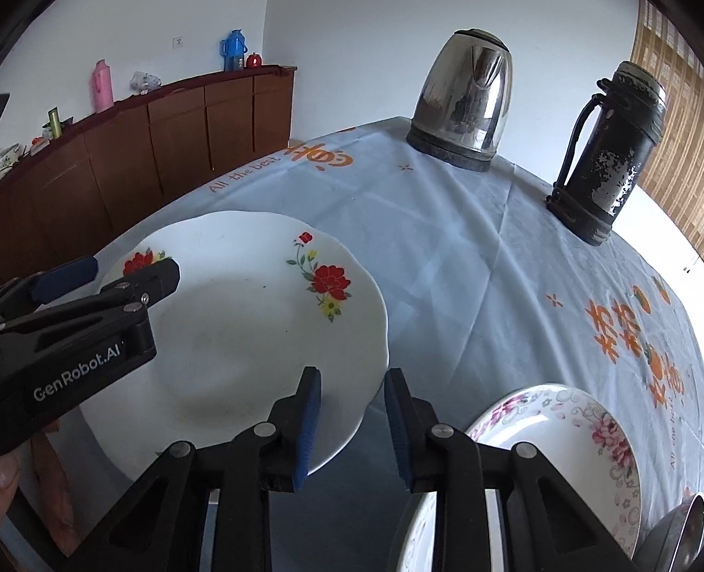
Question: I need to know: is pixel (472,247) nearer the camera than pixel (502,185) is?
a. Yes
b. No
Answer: a.

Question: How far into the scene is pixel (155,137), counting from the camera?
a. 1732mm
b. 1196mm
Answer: b.

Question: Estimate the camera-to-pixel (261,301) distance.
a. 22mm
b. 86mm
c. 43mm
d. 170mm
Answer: d.

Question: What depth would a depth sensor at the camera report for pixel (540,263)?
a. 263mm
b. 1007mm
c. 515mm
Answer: a.

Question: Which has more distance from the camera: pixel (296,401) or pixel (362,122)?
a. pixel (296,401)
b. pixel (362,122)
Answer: b.

